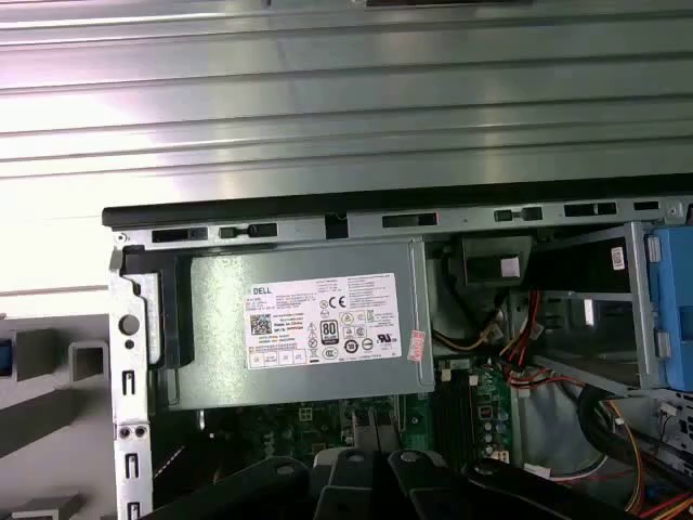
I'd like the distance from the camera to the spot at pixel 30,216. 0.372 metres
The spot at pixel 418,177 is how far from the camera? 0.382 metres
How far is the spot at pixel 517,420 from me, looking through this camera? 0.362 metres
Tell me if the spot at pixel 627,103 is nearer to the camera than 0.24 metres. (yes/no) no
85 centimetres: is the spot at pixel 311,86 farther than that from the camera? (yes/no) no
